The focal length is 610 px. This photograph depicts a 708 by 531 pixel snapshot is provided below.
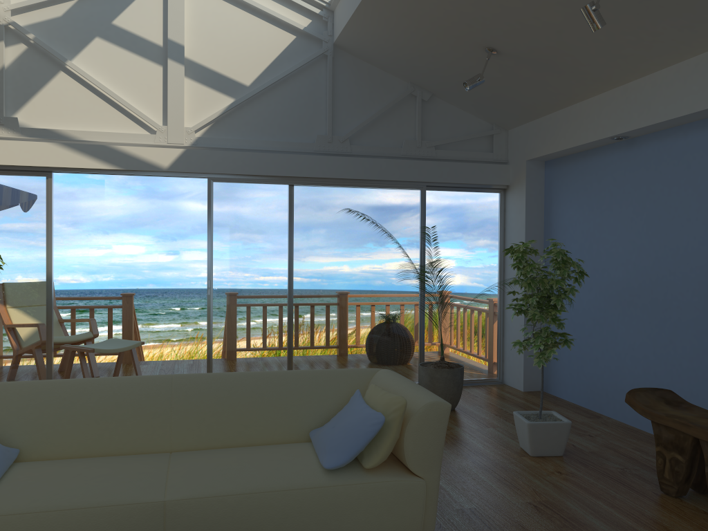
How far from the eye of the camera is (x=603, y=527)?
9.59 feet

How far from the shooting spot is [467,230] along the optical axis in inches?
241

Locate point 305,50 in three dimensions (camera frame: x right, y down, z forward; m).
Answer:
(-0.44, -1.99, 5.67)

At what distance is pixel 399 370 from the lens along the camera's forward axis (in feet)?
19.4

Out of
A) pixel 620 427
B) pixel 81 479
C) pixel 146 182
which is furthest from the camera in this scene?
pixel 146 182

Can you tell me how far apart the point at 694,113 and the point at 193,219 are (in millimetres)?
9504

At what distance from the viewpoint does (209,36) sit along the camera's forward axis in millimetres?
5455

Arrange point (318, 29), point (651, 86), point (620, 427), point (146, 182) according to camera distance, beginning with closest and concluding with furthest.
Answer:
point (651, 86) < point (620, 427) < point (318, 29) < point (146, 182)

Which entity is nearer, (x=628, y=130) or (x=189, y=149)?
(x=628, y=130)

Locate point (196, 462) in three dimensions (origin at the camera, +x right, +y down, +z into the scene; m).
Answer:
(-0.70, 0.88, 2.75)

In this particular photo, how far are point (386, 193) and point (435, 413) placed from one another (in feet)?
11.3

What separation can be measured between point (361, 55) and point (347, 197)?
132 centimetres

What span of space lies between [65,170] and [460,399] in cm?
393

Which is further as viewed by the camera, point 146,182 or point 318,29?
point 146,182

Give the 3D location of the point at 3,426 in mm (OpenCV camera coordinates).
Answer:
(-1612, 743, 2822)

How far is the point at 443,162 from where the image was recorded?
5924mm

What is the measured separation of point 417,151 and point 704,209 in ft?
8.64

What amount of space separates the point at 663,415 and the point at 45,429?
10.3 ft

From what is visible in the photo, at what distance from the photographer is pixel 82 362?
18.4 ft

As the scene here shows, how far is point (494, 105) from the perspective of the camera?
5.69 m

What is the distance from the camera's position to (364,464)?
8.67 ft

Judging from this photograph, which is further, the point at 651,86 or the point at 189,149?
the point at 189,149

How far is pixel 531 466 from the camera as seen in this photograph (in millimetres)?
3765
